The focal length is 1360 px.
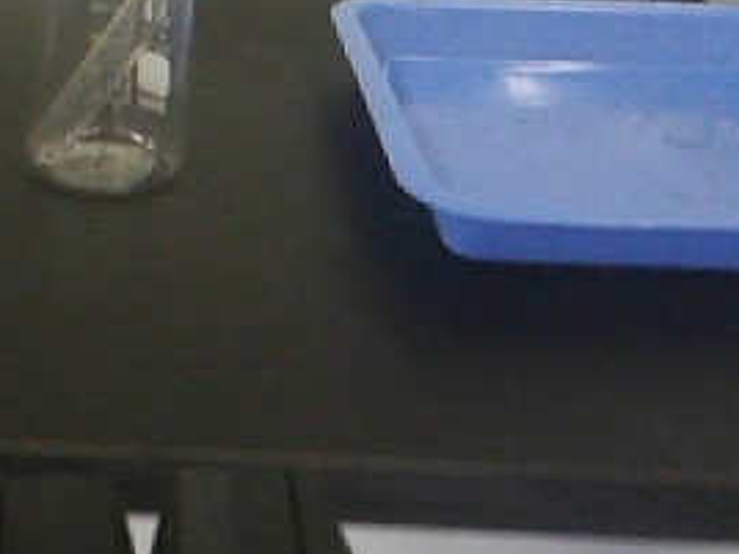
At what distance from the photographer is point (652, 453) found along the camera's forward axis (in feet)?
1.427

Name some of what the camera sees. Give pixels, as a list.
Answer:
- glass beaker (111, 64)

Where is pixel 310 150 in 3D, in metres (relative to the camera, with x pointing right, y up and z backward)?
(-0.026, 0.056, -0.605)

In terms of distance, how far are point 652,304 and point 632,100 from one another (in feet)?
0.669

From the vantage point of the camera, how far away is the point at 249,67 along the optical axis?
68.8 centimetres

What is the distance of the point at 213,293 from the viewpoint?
0.484 m

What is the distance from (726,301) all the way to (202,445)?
0.705 feet

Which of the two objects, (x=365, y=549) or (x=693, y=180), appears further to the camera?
(x=693, y=180)

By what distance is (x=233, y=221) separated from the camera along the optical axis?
53.6cm

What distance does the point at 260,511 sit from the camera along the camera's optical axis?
109 mm

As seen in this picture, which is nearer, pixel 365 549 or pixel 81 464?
pixel 81 464

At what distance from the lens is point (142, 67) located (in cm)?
53.6

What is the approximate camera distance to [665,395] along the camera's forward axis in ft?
1.522

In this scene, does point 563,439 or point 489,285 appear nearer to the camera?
point 563,439

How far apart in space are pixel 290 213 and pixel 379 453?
156 mm

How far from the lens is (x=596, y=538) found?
0.438 m

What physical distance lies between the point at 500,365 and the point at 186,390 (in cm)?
10.7

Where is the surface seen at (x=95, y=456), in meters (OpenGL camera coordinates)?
(-0.081, -0.054, -0.398)
